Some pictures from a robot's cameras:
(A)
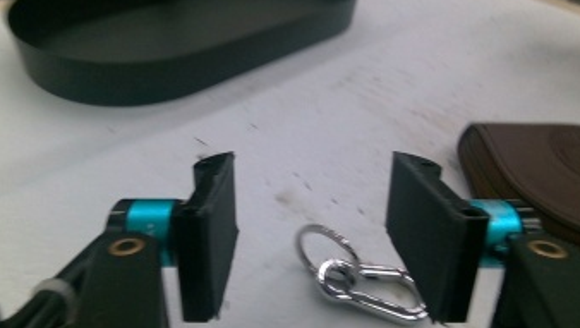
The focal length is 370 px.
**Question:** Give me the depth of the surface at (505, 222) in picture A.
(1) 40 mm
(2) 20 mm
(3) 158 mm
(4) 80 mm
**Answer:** 4

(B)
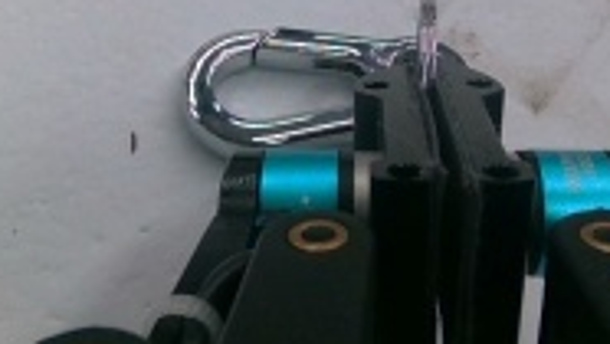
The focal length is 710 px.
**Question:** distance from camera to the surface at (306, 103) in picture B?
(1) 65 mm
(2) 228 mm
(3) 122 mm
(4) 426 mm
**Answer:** 3

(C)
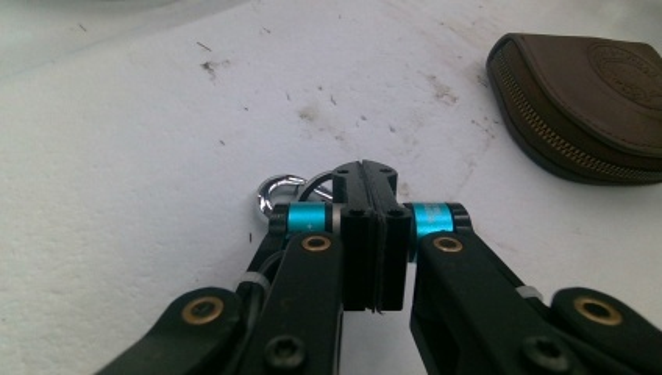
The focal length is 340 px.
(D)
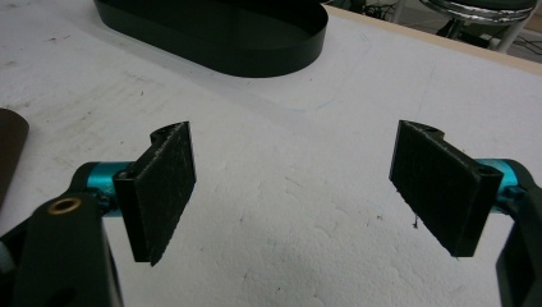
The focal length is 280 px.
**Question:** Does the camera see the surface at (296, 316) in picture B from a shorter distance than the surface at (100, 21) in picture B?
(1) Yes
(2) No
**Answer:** 1

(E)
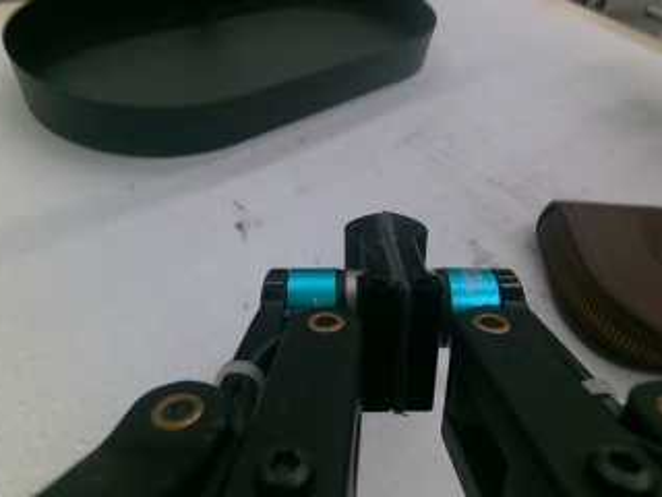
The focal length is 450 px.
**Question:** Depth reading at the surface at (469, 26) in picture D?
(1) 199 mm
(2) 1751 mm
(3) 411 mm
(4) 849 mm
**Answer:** 2

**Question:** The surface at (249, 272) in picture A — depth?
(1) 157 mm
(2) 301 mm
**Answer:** 1

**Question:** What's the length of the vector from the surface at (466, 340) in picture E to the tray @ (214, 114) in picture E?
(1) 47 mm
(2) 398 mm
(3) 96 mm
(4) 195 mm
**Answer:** 4

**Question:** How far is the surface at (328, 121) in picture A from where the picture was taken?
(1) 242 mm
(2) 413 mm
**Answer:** 1

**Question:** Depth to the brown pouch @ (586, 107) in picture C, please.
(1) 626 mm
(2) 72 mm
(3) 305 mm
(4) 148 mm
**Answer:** 4

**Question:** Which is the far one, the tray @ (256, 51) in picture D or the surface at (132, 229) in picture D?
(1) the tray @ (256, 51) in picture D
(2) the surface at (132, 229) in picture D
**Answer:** 1

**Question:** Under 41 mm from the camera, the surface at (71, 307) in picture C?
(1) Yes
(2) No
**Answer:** 2

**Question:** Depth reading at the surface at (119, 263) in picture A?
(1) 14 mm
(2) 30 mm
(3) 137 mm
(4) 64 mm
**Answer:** 4

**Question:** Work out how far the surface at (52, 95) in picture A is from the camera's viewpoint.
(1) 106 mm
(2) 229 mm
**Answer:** 2

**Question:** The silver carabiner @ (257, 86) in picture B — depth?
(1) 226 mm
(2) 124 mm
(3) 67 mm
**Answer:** 2

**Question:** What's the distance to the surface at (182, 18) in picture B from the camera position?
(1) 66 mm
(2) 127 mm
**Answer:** 2

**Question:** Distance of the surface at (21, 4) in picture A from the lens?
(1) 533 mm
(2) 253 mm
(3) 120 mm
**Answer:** 2

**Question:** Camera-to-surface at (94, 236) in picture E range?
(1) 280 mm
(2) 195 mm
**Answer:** 2

